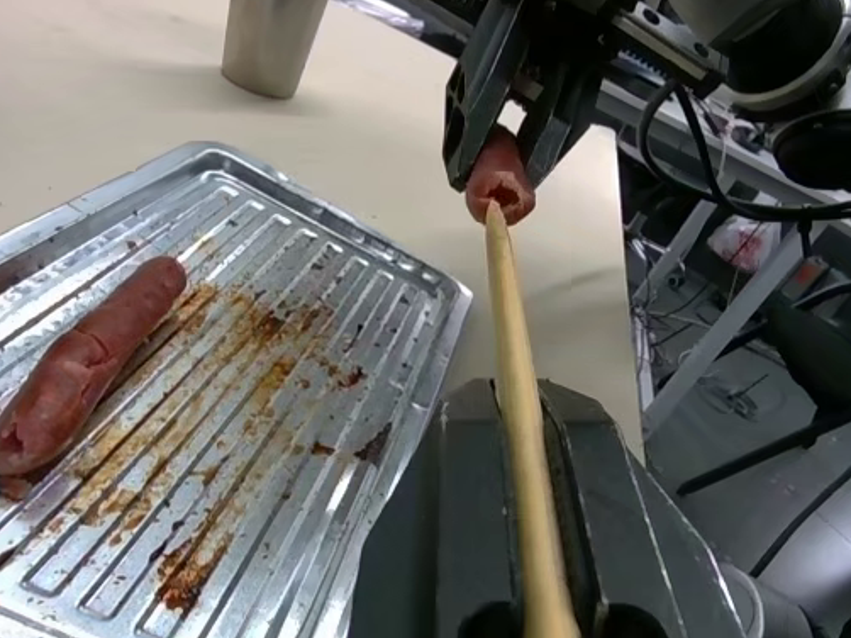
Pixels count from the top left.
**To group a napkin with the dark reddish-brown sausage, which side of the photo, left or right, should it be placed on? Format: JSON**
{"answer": "left"}

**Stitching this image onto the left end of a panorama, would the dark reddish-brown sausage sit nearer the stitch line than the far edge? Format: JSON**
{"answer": "no"}

